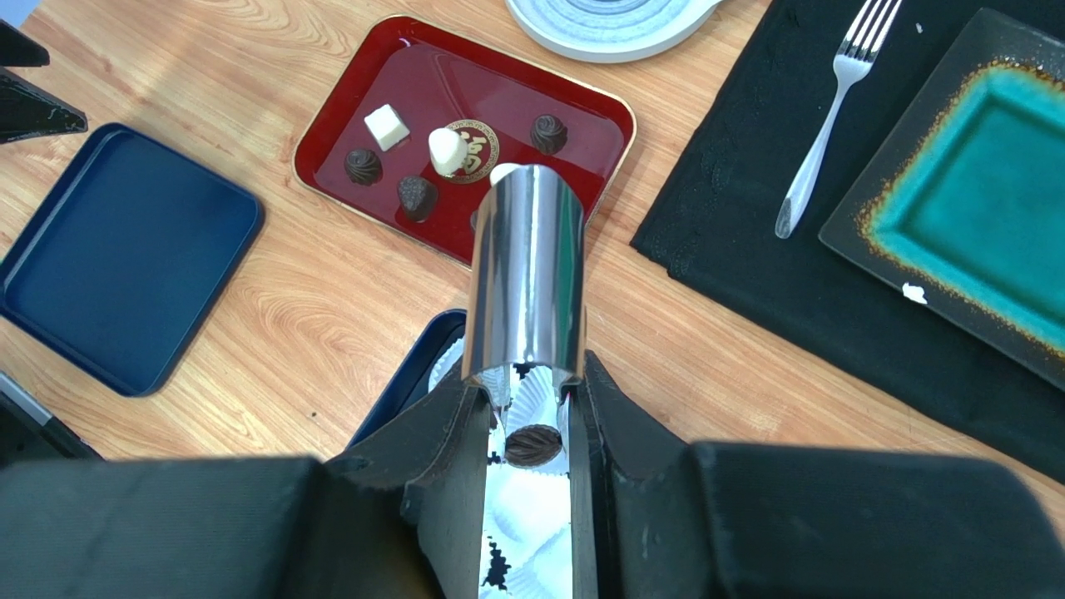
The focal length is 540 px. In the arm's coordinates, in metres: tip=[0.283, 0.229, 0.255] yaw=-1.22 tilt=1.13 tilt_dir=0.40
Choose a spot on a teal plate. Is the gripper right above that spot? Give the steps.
Teal plate: at (948, 217)
Going straight down, the gripper lands at: (523, 359)
Gap right in the picture ≈ 0.265 m
Gap up in the picture ≈ 0.119 m
Picture right, in the arm's axes = (cos(yaw), sin(yaw)) = (cos(-1.22), sin(-1.22)) = (0.344, -0.939)
Picture up, in the arm's axes = (-sin(yaw), cos(yaw)) = (0.939, 0.344)
Move = gap right × picture right + gap up × picture up = 0.265 × (0.344, -0.939) + 0.119 × (0.939, 0.344) = (0.203, -0.208) m
Target = tip + move = (0.283, 0.229) + (0.203, -0.208) = (0.486, 0.021) m
Length of the move = √(0.203² + (-0.208)²) = 0.291 m
Lined up (within 0.02 m)? 0.291 ≥ 0.02, so no
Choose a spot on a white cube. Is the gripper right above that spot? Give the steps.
White cube: at (386, 127)
Going straight down, the gripper lands at: (523, 359)
Gap right in the picture ≈ -0.132 m
Gap up in the picture ≈ 0.215 m
Picture right, in the arm's axes = (cos(yaw), sin(yaw)) = (cos(-1.22), sin(-1.22)) = (0.344, -0.939)
Picture up, in the arm's axes = (-sin(yaw), cos(yaw)) = (0.939, 0.344)
Move = gap right × picture right + gap up × picture up = -0.132 × (0.344, -0.939) + 0.215 × (0.939, 0.344) = (0.156, 0.198) m
Target = tip + move = (0.283, 0.229) + (0.156, 0.198) = (0.439, 0.427) m
Length of the move = √(0.156² + 0.198²) = 0.252 m
Lined up (within 0.02 m)? 0.252 ≥ 0.02, so no
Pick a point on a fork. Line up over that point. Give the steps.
Fork: at (863, 40)
Going straight down, the gripper lands at: (523, 359)
Gap right in the picture ≈ 0.231 m
Gap up in the picture ≈ 0.261 m
Picture right, in the arm's axes = (cos(yaw), sin(yaw)) = (cos(-1.22), sin(-1.22)) = (0.344, -0.939)
Picture up, in the arm's axes = (-sin(yaw), cos(yaw)) = (0.939, 0.344)
Move = gap right × picture right + gap up × picture up = 0.231 × (0.344, -0.939) + 0.261 × (0.939, 0.344) = (0.325, -0.127) m
Target = tip + move = (0.283, 0.229) + (0.325, -0.127) = (0.608, 0.102) m
Length of the move = √(0.325² + (-0.127)²) = 0.349 m
Lined up already (within 0.02 m)? 0.349 ≥ 0.02, so no
